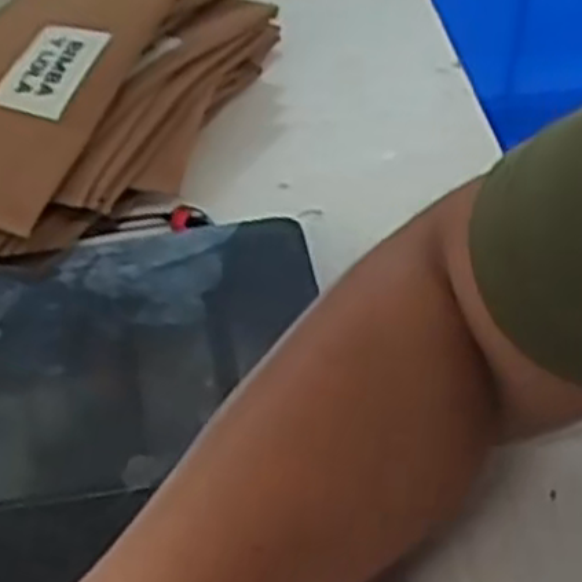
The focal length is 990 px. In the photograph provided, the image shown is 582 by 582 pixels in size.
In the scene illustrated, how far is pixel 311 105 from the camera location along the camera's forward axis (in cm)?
57.8

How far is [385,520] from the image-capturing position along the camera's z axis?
0.314 metres

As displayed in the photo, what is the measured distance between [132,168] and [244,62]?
0.114 meters

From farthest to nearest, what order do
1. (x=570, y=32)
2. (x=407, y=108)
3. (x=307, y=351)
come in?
(x=570, y=32) > (x=407, y=108) > (x=307, y=351)

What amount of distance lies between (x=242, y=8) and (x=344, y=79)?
6.9cm

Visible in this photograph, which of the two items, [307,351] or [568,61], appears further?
[568,61]

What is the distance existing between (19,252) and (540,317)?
25.6cm

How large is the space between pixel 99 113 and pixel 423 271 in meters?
0.229

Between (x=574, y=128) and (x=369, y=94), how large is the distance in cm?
27.4

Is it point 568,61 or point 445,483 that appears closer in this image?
point 445,483

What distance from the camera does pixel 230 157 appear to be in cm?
52.9

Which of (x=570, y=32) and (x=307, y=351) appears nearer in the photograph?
(x=307, y=351)

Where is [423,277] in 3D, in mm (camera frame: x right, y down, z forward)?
(44, -4, 334)

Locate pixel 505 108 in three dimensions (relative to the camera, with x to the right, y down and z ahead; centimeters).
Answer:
(19.8, -16.6, 95.7)

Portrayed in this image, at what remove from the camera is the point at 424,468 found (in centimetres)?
32.7

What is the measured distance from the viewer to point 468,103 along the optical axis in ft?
1.876

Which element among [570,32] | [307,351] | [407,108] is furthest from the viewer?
[570,32]

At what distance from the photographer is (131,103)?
1.677 ft

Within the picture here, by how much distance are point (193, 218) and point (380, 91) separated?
0.153m

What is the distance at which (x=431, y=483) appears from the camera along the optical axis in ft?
1.080

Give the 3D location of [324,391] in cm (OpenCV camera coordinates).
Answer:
(1.0, 3.1, 30.7)

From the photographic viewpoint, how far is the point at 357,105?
0.579 m

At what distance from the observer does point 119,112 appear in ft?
1.659
